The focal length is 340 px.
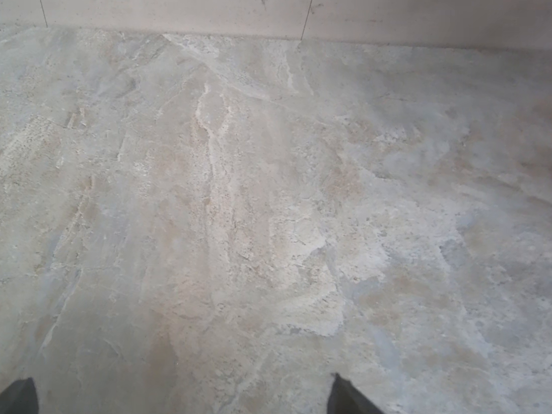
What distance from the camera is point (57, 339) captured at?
14.5cm

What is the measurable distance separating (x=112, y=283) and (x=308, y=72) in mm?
261

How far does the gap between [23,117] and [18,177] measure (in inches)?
2.58

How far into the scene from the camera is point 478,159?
0.304m

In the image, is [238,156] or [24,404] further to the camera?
[238,156]

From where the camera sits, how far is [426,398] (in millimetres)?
180

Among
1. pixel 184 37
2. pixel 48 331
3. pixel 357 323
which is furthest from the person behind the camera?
pixel 184 37

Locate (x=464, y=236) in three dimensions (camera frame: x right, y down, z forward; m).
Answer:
(0.111, 0.017, 0.251)

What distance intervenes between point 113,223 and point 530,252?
25.5 cm

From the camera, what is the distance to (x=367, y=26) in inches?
16.59

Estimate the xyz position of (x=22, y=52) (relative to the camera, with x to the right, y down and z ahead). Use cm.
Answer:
(-24.9, -14.5, 27.8)

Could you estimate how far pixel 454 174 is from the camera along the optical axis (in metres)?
0.287

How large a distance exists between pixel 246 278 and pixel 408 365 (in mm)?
85

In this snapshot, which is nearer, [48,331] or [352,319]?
[48,331]

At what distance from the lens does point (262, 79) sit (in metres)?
0.319

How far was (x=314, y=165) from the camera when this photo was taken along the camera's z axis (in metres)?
0.261

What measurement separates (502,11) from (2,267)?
53.5 centimetres

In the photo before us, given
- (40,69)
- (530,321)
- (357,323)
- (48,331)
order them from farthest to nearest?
1. (40,69)
2. (530,321)
3. (357,323)
4. (48,331)

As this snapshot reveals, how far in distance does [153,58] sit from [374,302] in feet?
0.896

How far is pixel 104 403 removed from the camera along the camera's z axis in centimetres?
13.6

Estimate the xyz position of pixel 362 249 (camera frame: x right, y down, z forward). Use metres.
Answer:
(0.048, 0.023, 0.224)

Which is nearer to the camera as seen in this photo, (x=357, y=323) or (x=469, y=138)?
(x=357, y=323)

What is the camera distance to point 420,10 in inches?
16.69
